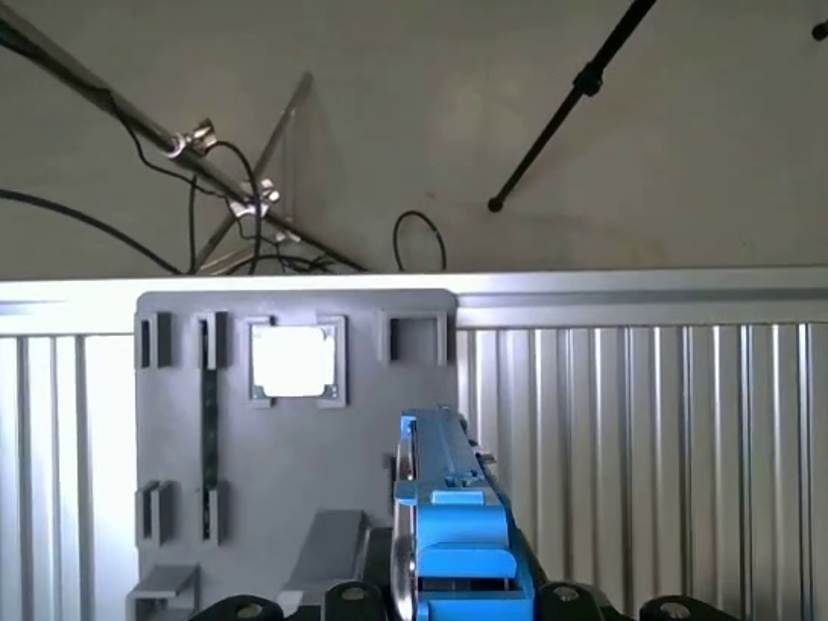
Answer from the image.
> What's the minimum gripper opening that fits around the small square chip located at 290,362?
51 millimetres.
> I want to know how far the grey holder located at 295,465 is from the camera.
387 millimetres.
